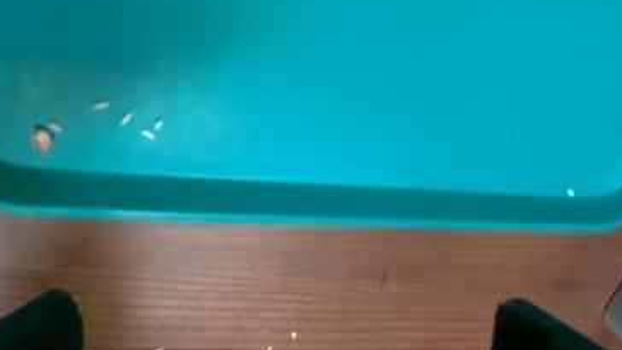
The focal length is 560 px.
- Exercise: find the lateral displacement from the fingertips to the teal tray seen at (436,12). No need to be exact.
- 0.07 metres right
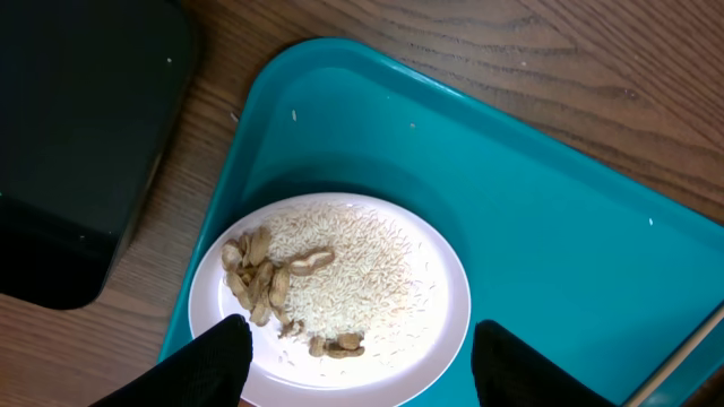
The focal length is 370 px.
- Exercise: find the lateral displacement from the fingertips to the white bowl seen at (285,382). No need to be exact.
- 0.06 metres left
